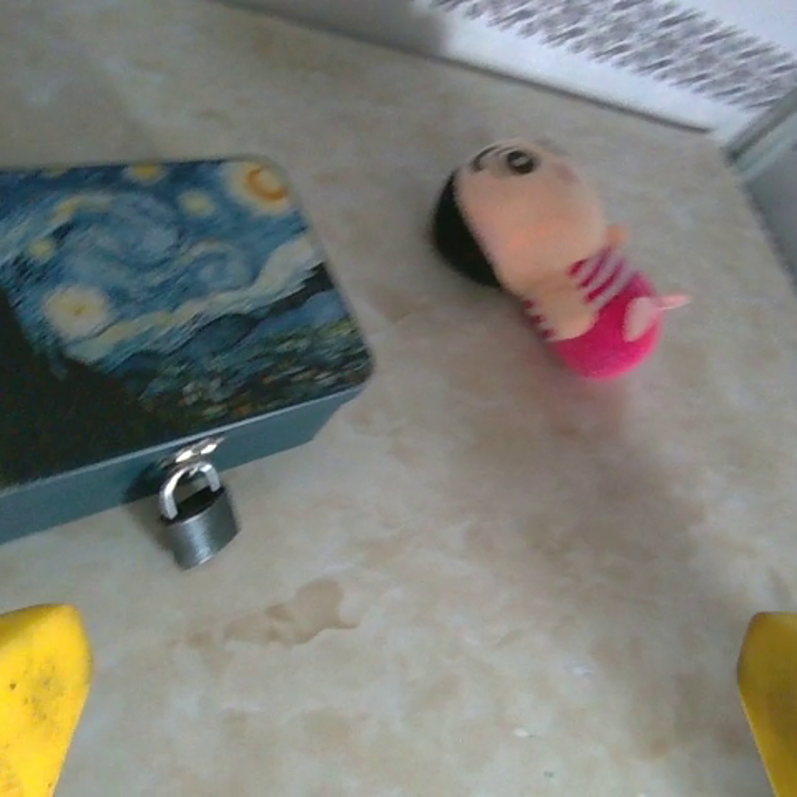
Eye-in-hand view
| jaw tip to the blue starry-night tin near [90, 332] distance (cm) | 20 |
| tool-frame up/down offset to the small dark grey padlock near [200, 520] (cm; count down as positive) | 10 |
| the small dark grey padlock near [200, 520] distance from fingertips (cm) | 21 |
